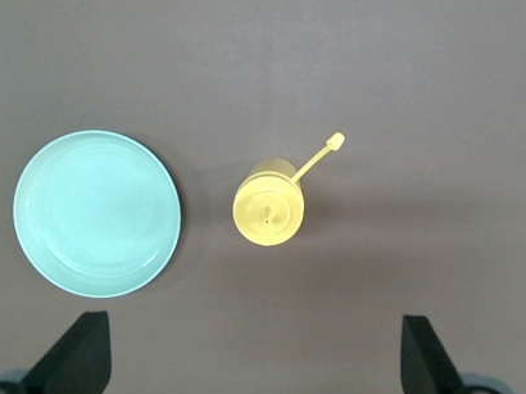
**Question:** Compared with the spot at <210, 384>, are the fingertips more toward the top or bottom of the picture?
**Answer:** top

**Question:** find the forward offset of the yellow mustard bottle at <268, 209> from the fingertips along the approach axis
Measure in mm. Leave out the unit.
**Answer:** 257

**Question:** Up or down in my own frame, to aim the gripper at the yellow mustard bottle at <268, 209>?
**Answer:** down

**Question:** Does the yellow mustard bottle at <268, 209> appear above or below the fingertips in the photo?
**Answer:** above

